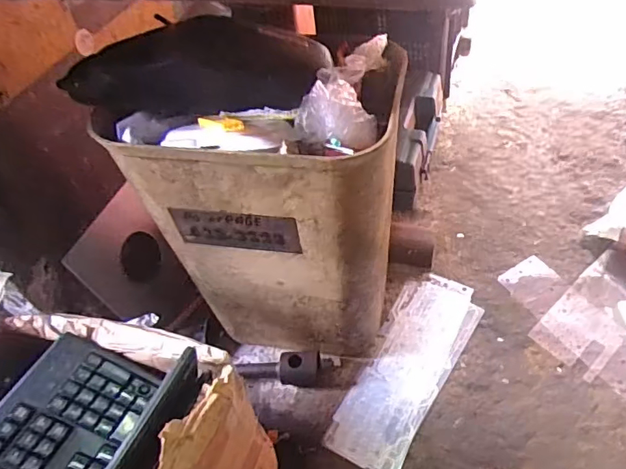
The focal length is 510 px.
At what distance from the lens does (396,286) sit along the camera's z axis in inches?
41.69

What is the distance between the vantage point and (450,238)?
3.722 feet

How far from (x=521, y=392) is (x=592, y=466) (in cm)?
16.1

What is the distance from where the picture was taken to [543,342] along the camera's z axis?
3.053ft

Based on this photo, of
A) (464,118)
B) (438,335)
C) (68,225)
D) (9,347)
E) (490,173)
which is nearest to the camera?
(9,347)

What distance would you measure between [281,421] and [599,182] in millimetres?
951

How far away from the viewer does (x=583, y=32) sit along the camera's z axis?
158.4cm

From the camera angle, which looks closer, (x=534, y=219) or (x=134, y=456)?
(x=134, y=456)

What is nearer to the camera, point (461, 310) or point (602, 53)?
point (461, 310)

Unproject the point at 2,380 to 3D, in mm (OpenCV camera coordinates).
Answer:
(-344, 167, 620)

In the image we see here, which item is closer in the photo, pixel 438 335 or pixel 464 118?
pixel 438 335

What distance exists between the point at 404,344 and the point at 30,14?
0.78 metres

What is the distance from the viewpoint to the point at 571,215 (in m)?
1.15

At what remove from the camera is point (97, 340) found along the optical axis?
640 millimetres

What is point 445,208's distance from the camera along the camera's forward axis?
3.992 ft

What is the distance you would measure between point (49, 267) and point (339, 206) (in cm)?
48.9

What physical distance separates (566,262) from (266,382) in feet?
2.22

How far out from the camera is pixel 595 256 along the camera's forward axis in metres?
1.06

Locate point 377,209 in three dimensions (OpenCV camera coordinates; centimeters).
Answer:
(9.0, -3.3, 68.8)

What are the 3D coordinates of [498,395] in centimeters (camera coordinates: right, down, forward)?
(33.6, 29.2, 87.3)

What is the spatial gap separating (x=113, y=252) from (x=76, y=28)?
1.179 ft

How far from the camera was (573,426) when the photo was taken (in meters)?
0.82

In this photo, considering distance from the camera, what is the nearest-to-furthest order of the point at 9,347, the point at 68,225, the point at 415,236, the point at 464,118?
1. the point at 9,347
2. the point at 68,225
3. the point at 415,236
4. the point at 464,118
